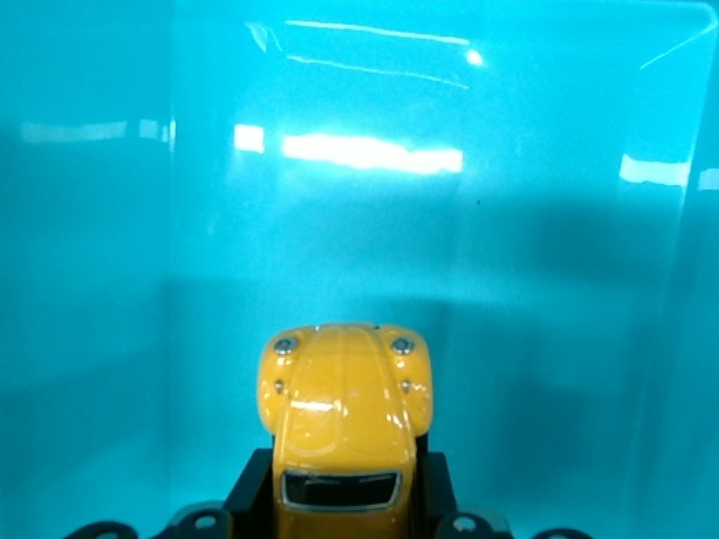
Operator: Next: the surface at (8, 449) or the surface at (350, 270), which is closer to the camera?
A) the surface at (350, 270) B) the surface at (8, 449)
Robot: B)
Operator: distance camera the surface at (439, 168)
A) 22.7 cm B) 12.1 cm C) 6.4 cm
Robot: A)
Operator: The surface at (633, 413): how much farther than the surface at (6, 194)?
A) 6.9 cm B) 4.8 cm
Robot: A)
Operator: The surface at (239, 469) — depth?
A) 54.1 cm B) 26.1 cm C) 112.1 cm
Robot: B)
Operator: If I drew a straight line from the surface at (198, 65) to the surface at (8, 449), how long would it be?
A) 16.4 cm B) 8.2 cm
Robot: A)
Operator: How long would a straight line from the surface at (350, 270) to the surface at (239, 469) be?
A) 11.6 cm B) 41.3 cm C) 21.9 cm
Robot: A)
